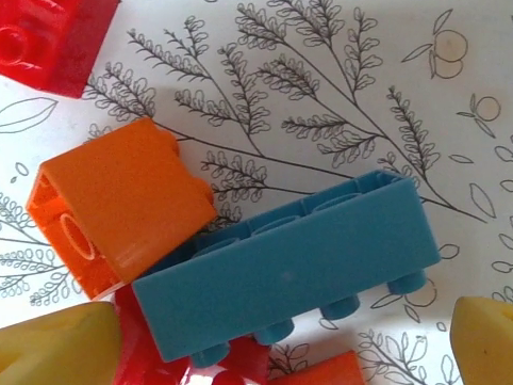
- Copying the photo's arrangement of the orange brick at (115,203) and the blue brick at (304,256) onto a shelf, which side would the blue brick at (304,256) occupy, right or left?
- right
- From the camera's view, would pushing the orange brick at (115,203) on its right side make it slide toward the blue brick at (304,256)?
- no
